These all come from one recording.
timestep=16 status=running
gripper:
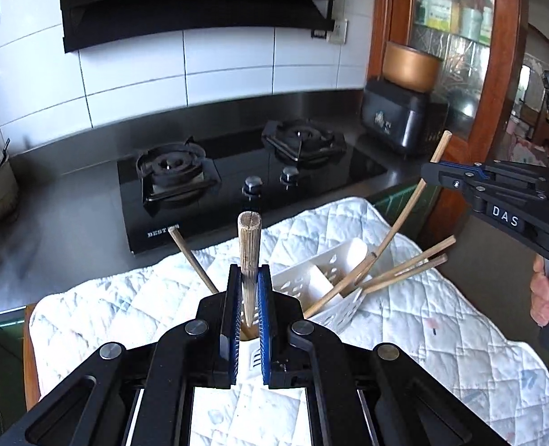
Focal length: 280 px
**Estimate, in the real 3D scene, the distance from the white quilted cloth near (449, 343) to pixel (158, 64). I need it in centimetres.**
100.3 cm

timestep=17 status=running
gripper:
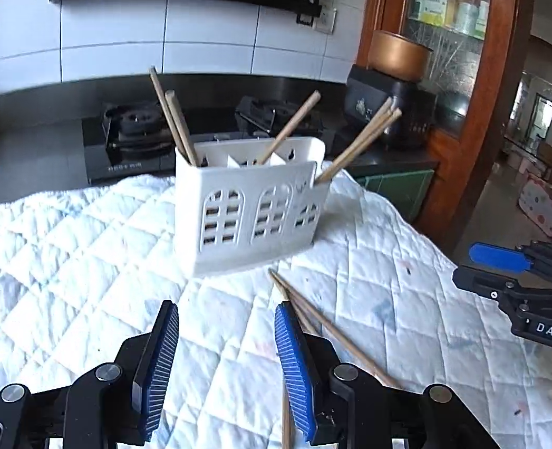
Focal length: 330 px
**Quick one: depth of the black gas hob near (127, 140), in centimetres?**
68.4 cm

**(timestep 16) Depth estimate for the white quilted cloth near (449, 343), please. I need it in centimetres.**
36.9 cm

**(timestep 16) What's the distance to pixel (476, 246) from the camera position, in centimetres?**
146.2 cm

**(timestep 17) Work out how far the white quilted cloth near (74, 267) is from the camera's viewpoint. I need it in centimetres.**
34.0 cm

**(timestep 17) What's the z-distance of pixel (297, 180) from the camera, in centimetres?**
36.5 cm

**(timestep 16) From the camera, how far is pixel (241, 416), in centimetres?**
29.0 cm

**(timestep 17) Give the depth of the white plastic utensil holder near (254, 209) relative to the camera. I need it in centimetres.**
35.6 cm

